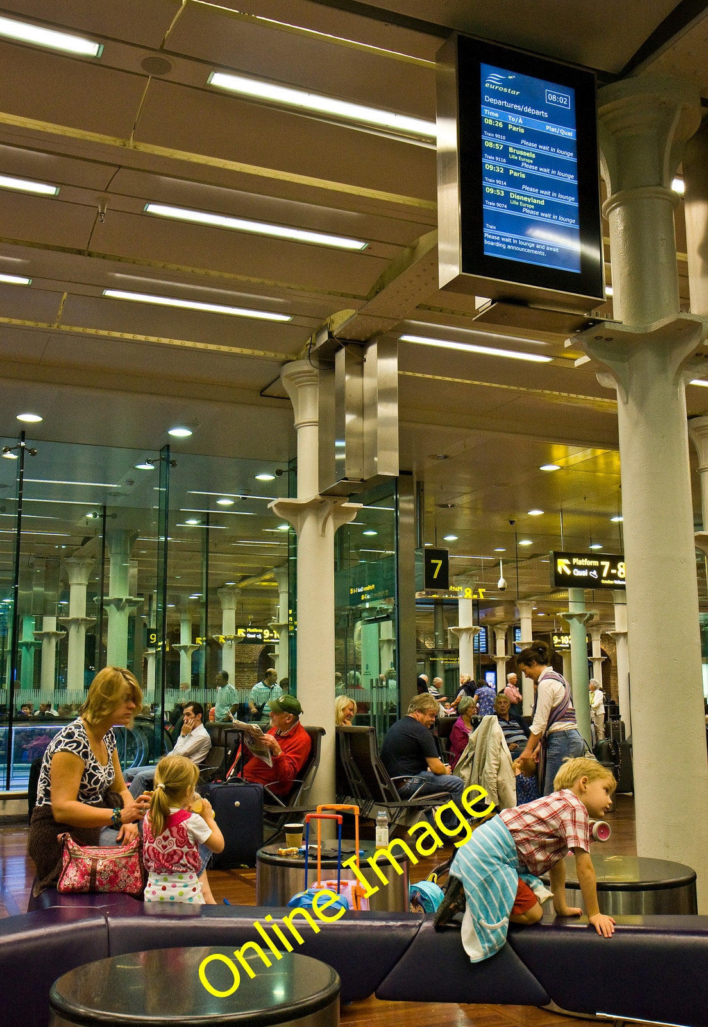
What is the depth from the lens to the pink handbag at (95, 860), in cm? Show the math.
Opposite edges: (58, 878), (144, 878)
Actual span across the view ≈ 34.4 cm
Apparent span = 144 − 58 = 86 px
Focal length ≈ 950 px
Depth = focal length × actual span ÷ apparent span = 950 × 34.4 ÷ 86 = 380.0 cm
